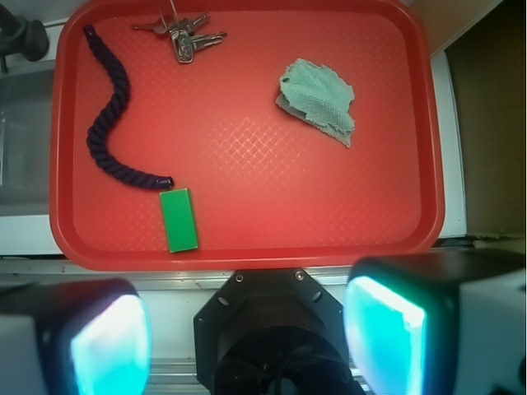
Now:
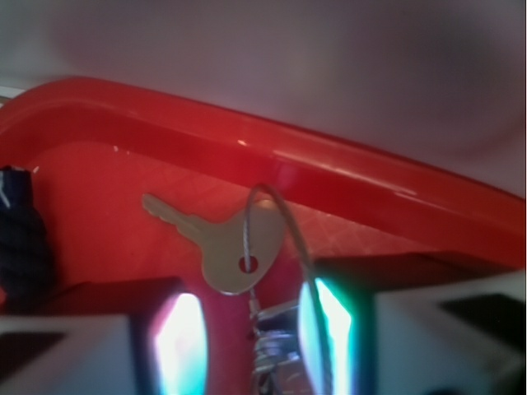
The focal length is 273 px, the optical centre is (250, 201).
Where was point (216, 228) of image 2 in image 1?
[155, 24]
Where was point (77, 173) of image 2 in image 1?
[106, 28]
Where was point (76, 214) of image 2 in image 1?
[111, 38]
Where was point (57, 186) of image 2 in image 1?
[101, 34]
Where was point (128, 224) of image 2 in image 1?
[129, 34]
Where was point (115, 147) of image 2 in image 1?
[116, 17]
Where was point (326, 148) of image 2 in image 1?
out of view
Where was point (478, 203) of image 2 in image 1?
out of view
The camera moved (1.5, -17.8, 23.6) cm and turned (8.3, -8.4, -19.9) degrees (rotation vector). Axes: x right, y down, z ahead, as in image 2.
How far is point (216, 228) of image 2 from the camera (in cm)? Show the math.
Match in image 1: (155, 24)
Lens distortion: too large to triangulate
Estimated depth ≈ 8.7 cm
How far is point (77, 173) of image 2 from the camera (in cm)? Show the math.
Match in image 1: (106, 28)
Lens distortion: too large to triangulate
Estimated depth ≈ 9.8 cm
